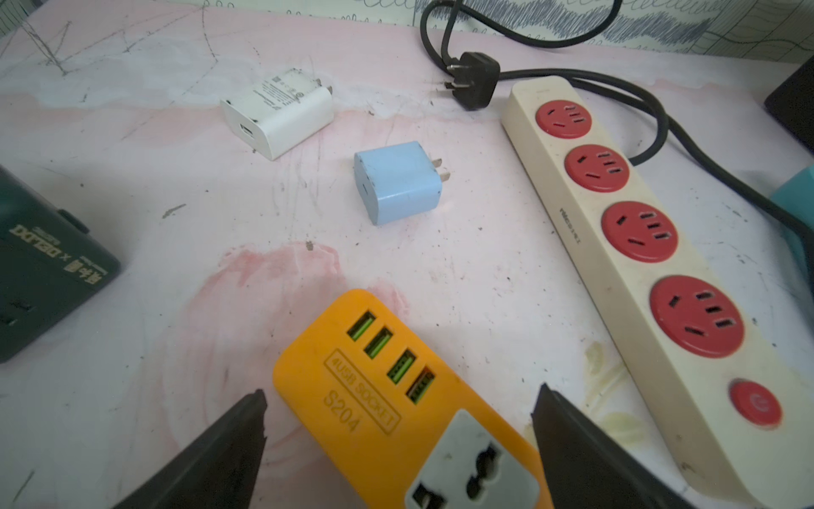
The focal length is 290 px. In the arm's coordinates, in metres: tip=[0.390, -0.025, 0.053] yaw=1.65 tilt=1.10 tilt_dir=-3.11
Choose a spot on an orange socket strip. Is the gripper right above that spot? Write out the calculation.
Orange socket strip: pixel (396, 409)
Going straight down, the gripper lands at: (402, 409)
Error right in the image ~ -0.002 m
Error up in the image ~ 0.000 m
Image right, in the arm's axes = (cos(yaw), sin(yaw)) = (cos(1.65), sin(1.65)) = (-0.079, 0.997)
Image up, in the arm's axes = (-sin(yaw), cos(yaw)) = (-0.997, -0.079)
Move = error right * image right + error up * image up = -0.002 * (-0.079, 0.997) + 0.000 * (-0.997, -0.079) = (0.000, -0.002) m
New position = tip + move = (0.390, -0.025) + (0.000, -0.002) = (0.390, -0.027) m
Distance to move = sqrt(0.000**2 + (-0.002)**2) = 0.002 m
Lined up (within 0.02 m)? 0.002 < 0.02, so yes
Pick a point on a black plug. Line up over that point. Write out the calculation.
Black plug: pixel (479, 79)
Going straight down, the gripper lands at: (402, 409)
Error right in the image ~ 0.061 m
Error up in the image ~ 0.216 m
Image right, in the arm's axes = (cos(yaw), sin(yaw)) = (cos(1.65), sin(1.65)) = (-0.079, 0.997)
Image up, in the arm's axes = (-sin(yaw), cos(yaw)) = (-0.997, -0.079)
Move = error right * image right + error up * image up = 0.061 * (-0.079, 0.997) + 0.216 * (-0.997, -0.079) = (-0.220, 0.044) m
New position = tip + move = (0.390, -0.025) + (-0.220, 0.044) = (0.170, 0.019) m
Distance to move = sqrt((-0.220)**2 + 0.044**2) = 0.224 m
Lined up already (within 0.02 m)? 0.224 >= 0.02, so no
